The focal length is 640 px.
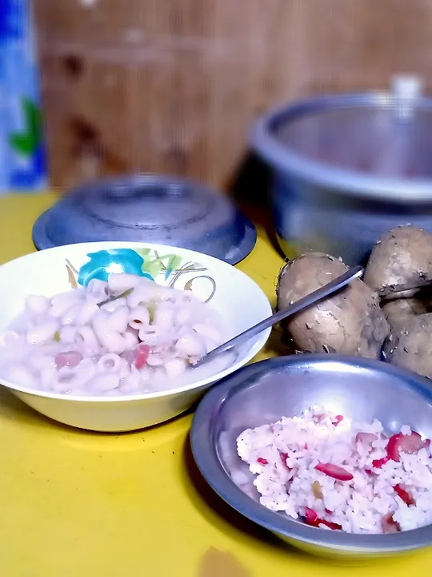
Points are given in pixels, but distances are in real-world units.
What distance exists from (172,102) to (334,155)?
30 centimetres

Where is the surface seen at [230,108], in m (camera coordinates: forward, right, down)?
(1.01, 0.02, -0.28)

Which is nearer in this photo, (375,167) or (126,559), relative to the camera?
(126,559)

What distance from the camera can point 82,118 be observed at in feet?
3.44

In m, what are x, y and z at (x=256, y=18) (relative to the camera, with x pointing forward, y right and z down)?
(0.95, 0.06, -0.40)

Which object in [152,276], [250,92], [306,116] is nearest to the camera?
[152,276]

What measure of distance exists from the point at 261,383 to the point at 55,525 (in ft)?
0.61

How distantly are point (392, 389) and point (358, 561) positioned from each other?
0.14 m

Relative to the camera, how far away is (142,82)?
101 centimetres

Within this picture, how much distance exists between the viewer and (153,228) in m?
0.77

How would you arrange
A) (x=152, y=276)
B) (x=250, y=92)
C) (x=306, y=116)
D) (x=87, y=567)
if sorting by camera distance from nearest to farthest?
(x=87, y=567) < (x=152, y=276) < (x=306, y=116) < (x=250, y=92)

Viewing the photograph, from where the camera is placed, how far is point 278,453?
481 millimetres

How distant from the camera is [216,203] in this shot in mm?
838

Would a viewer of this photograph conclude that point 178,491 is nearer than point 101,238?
Yes

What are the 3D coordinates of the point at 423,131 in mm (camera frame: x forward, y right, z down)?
(847, 273, -206)

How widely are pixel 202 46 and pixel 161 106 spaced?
112 mm

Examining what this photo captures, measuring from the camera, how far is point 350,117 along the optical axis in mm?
853

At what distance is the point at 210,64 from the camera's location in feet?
3.23

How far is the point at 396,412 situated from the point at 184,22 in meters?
0.70

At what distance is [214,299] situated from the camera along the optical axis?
0.63 m

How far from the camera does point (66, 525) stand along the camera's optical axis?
46 cm

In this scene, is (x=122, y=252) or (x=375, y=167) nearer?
(x=122, y=252)

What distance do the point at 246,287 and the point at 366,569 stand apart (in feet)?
0.88
